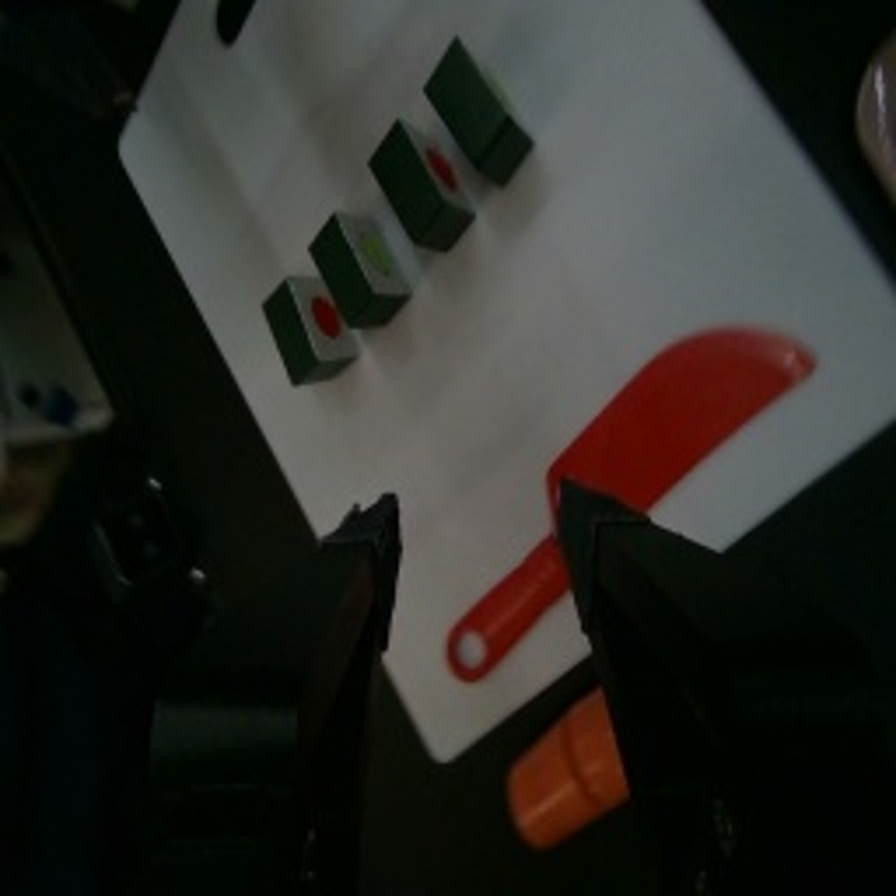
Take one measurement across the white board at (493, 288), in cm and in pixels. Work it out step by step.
Actual size ≈ 27.9 cm
Edge pixels: (257, 412), (785, 136)
Size in pixels = √((785 - 257)² + (412 - 136)²) = 596 px
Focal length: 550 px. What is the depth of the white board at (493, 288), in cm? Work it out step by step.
Depth = focal length · actual size / size in pixels = 550 · 27.9 / 596 = 25.7 cm
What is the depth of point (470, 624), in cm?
28.9
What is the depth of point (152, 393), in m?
0.350
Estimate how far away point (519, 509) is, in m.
0.274
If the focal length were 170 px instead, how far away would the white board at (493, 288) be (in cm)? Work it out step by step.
Depth = focal length · actual size / size in pixels = 170 · 27.9 / 596 = 8.0 cm
